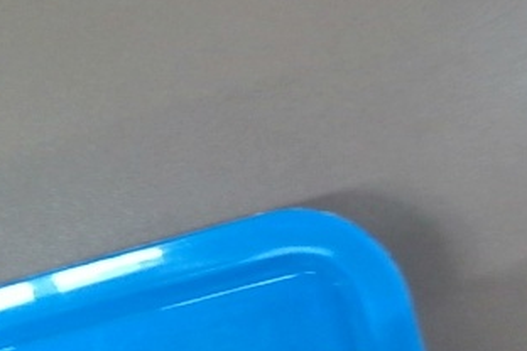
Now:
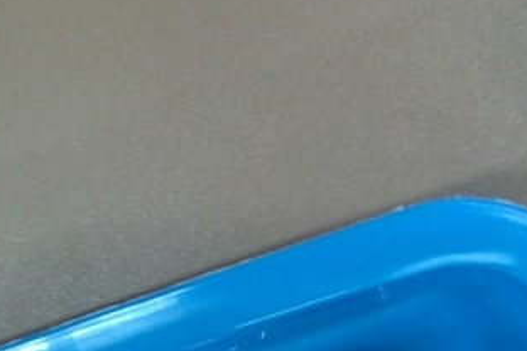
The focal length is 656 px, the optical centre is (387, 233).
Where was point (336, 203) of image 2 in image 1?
[217, 209]
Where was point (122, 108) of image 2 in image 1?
[64, 130]
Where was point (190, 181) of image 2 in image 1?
[111, 186]
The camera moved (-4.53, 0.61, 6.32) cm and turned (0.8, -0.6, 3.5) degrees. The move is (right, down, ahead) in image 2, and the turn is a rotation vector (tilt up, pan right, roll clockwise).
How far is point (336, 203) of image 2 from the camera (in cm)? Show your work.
Same point in image 1: (217, 209)
Lens distortion: small
With the camera's turn undone = (217, 209) rotated by (-0.8, 0.6, -3.5) degrees = (223, 228)
Disparity in x = 223 - 336 = -113 px
Pixels from centre = 223 - 387 = -164 px
Depth = (focal length × move right - pixels from centre × move ahead) / disparity = (656 × (-4.53) - (-164) × 6.32) / (-113) = (-2971.68 - (-1036.48)) / (-113) = -1935.2 / (-113) = 17.1 cm
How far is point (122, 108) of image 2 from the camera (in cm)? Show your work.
Same point in image 1: (64, 130)
Lens distortion: small
With the camera's turn undone = (64, 130) rotated by (-0.8, 0.6, -3.5) degrees = (68, 159)
Disparity in x = 68 - 122 = -54 px
Pixels from centre = 68 - 387 = -319 px
Depth = (focal length × move right - pixels from centre × move ahead) / disparity = (656 × (-4.53) - (-319) × 6.32) / (-54) = (-2971.68 - (-2016.08)) / (-54) = -955.6 / (-54) = 17.7 cm
